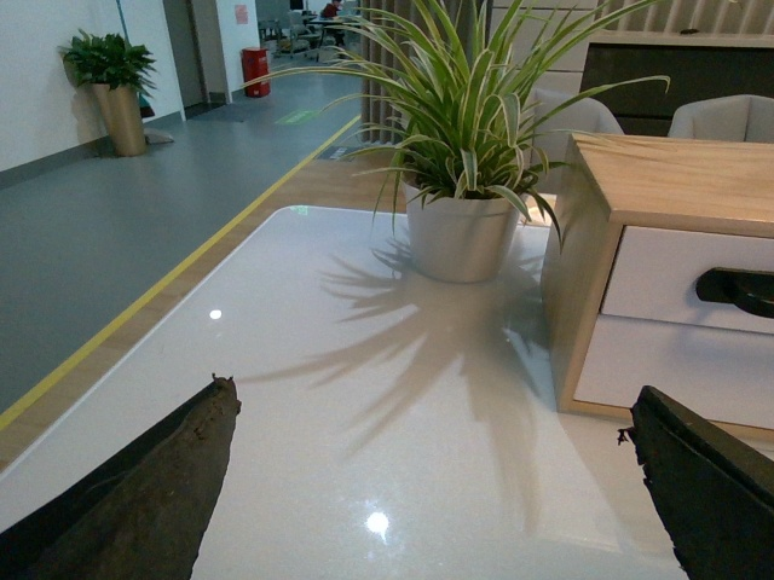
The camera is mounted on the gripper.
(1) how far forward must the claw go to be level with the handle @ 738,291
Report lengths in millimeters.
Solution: Roughly 219 millimeters
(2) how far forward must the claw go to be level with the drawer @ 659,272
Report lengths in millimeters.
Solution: Roughly 245 millimeters
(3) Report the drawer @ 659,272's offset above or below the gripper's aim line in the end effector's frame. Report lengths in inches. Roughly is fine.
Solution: Down by 4 inches
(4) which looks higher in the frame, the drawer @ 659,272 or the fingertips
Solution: The drawer @ 659,272
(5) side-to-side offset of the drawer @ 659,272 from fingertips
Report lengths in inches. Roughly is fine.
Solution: Right by 8 inches
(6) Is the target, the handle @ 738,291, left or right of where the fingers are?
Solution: Right
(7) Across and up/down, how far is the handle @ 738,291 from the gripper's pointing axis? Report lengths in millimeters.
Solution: Right by 242 millimeters; down by 98 millimeters
